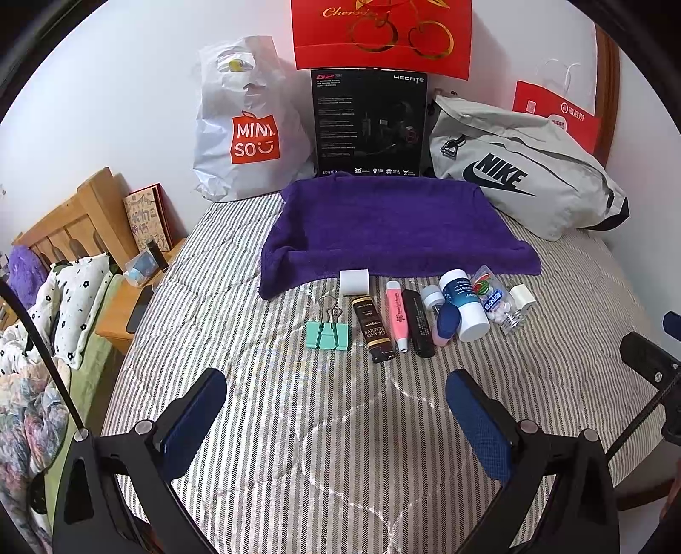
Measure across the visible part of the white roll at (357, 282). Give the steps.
True size ≈ 3.1 cm
Endpoints: (340, 282), (369, 282)
Apparent size = 369 - 340 = 29 px
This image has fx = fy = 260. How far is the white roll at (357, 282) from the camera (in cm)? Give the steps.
Distance from the camera = focal length * true size / apparent size = 260 * 3.1 / 29 = 27.8 cm
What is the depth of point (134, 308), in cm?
52.5
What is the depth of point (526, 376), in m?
0.211
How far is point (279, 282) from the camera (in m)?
0.294
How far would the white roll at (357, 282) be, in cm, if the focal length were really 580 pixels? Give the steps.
Distance from the camera = focal length * true size / apparent size = 580 * 3.1 / 29 = 62.0 cm
